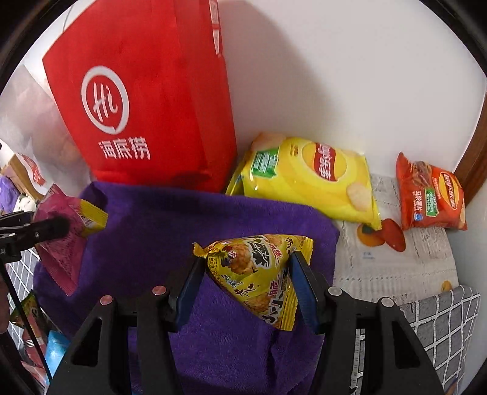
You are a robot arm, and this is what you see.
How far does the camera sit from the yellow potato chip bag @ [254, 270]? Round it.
about 9 cm
